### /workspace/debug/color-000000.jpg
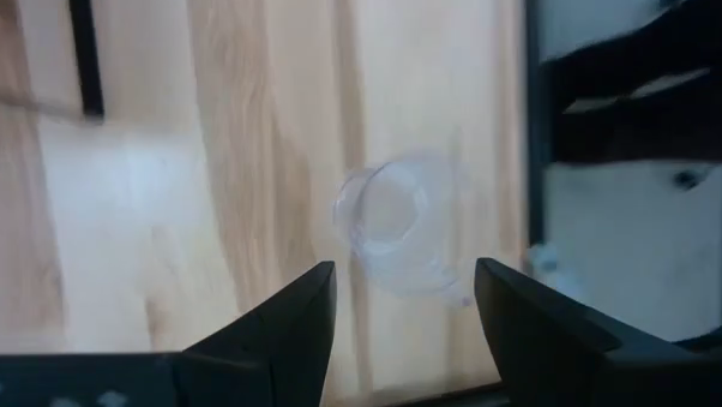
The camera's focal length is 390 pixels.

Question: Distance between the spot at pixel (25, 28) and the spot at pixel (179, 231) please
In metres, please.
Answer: 0.141

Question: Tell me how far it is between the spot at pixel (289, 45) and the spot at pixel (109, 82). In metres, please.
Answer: 0.112

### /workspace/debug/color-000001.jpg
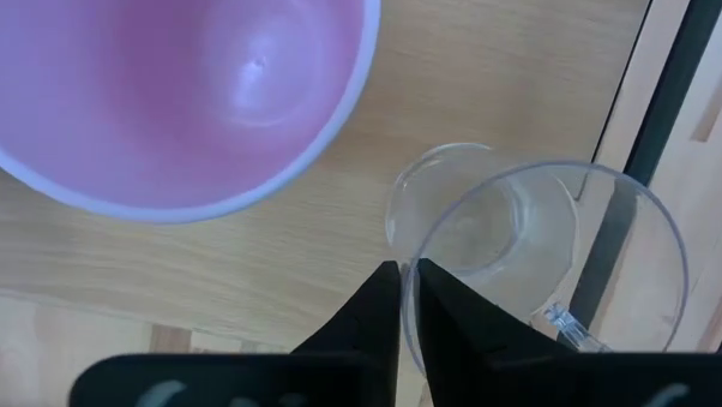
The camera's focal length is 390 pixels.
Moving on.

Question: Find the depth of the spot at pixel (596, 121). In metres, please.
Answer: 0.318

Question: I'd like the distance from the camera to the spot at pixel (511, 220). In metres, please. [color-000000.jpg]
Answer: 0.312

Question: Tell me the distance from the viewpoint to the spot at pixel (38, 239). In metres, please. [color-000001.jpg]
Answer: 0.173

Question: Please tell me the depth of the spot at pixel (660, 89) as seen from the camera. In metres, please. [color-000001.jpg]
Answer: 0.314

